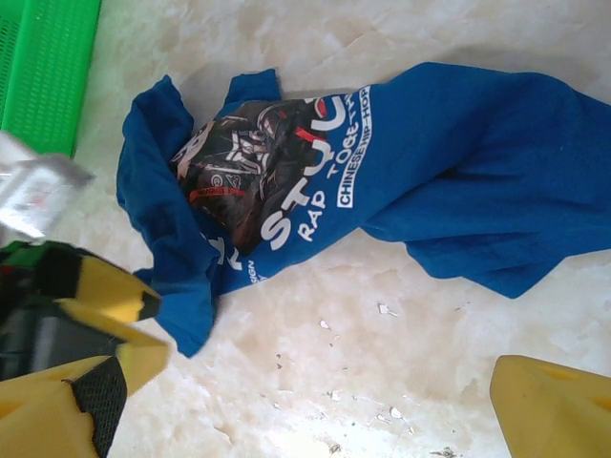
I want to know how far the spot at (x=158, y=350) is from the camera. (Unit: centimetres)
around 19.9cm
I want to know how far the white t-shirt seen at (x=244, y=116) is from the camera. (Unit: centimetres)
white t-shirt not visible
